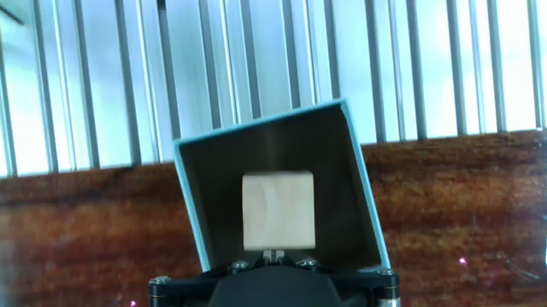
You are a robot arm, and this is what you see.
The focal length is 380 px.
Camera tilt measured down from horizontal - 89°
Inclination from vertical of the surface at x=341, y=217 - 88°
